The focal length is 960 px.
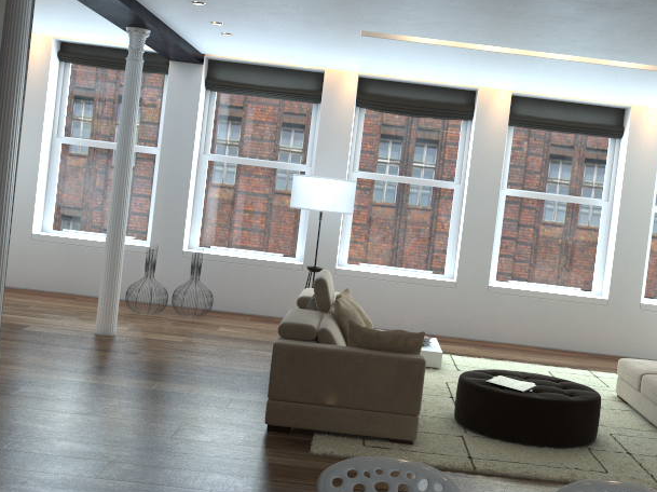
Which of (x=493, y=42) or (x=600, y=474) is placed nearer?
(x=600, y=474)

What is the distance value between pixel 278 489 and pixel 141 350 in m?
3.76

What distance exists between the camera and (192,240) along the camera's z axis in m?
11.8

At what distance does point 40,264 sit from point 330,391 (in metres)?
6.41

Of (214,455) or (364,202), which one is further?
(364,202)

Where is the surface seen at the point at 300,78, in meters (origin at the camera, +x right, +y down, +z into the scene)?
(-0.34, -2.04, 11.62)

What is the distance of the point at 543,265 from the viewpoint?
11.7m

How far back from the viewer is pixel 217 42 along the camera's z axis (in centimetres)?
1009

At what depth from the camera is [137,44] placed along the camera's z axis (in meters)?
9.03

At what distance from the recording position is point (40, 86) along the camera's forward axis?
11488mm

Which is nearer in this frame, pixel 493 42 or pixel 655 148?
pixel 493 42

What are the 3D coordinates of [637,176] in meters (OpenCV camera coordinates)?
(3.69, -0.83, 11.22)

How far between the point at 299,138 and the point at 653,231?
14.8ft

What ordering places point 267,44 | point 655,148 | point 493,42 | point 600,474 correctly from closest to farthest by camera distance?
1. point 600,474
2. point 493,42
3. point 267,44
4. point 655,148

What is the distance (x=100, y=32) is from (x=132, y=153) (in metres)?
2.05

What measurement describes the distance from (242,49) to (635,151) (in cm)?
478

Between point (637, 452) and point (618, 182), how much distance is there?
5.40 metres

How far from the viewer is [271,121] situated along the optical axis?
1176 cm

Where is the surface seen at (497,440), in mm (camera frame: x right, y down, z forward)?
(1171, 1345, 6587)

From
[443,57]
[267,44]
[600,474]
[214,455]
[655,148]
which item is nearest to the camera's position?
[214,455]

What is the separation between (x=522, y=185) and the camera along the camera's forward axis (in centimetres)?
1166

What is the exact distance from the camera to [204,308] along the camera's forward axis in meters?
11.5

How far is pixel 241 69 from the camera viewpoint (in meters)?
11.6
